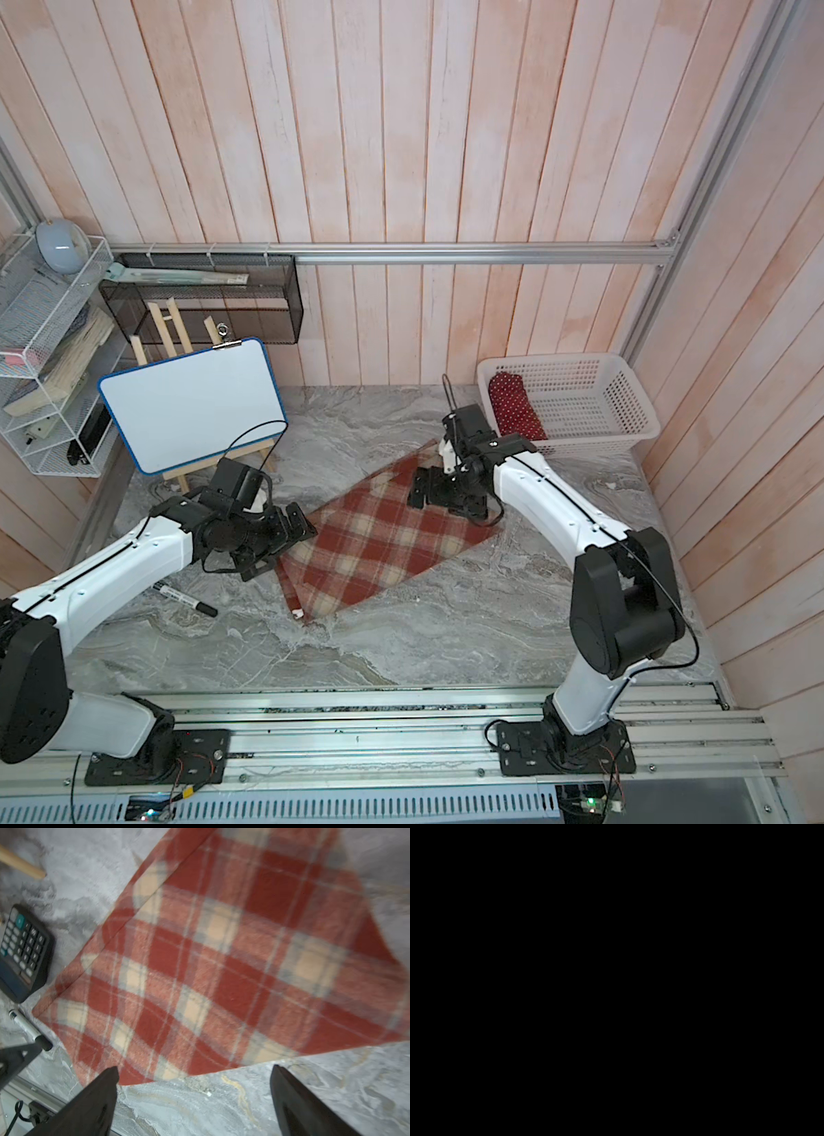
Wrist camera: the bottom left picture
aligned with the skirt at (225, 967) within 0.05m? yep
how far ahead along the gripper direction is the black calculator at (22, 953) 0.230m.
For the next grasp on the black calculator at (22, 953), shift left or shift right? I'm going with left.
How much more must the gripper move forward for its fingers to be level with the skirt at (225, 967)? Approx. 0.117m.
